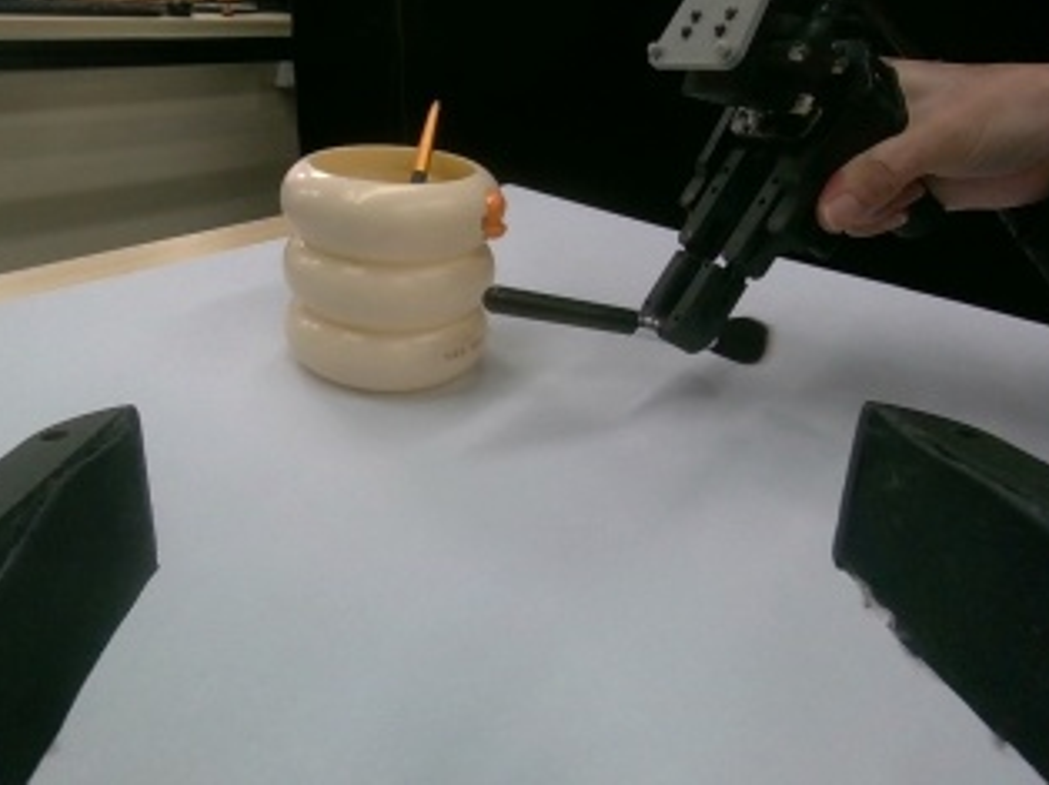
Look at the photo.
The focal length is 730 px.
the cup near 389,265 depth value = 31.5 cm
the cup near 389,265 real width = 9.6 cm
